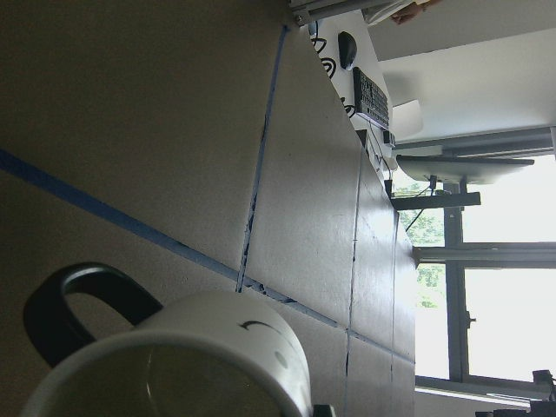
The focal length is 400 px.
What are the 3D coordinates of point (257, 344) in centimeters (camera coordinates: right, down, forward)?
(-0.6, 4.0, 12.1)

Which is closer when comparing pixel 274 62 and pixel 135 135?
pixel 135 135

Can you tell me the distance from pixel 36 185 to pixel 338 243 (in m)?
0.533

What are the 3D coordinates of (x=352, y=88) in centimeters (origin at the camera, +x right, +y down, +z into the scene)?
(21.6, -35.6, 117.4)

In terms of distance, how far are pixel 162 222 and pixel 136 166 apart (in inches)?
1.89

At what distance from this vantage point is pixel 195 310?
12.9 cm

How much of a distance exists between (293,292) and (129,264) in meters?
0.280

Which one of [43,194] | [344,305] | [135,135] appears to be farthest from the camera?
[344,305]

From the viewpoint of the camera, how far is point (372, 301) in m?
0.891

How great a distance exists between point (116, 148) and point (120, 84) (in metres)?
0.046

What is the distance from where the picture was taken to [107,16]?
0.276 meters

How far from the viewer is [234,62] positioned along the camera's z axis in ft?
1.382

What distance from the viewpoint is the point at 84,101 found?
258mm

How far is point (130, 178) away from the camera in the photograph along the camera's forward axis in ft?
0.947

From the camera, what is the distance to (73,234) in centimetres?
24.6

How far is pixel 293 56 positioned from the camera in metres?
0.554

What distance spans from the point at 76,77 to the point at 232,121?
17.9 cm

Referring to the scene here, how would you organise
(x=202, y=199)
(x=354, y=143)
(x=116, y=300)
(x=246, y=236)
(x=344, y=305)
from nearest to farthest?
(x=116, y=300), (x=202, y=199), (x=246, y=236), (x=344, y=305), (x=354, y=143)

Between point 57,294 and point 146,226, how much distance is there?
0.175 meters

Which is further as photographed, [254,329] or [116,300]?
[116,300]

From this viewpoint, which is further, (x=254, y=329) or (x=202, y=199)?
(x=202, y=199)

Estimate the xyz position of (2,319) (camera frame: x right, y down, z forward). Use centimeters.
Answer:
(-14.3, 5.6, 20.8)

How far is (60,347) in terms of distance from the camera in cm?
11.7
